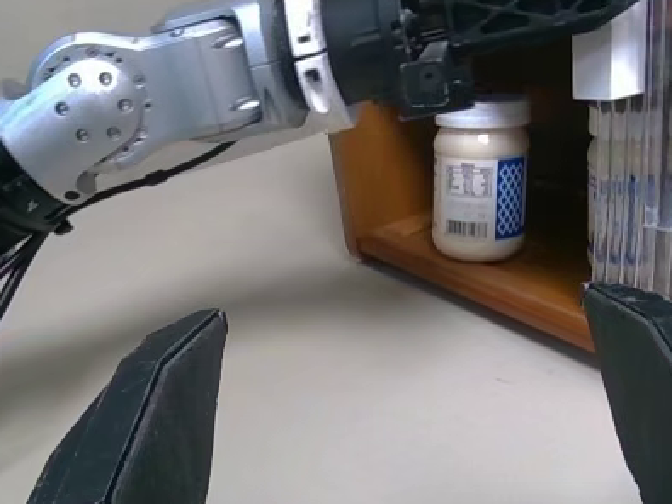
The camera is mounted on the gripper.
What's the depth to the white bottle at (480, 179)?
0.370 m.
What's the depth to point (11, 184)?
0.260 m.
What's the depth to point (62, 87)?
0.246 m.
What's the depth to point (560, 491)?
0.243 m.
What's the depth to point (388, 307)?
0.400 m.
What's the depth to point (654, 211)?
0.271 m.
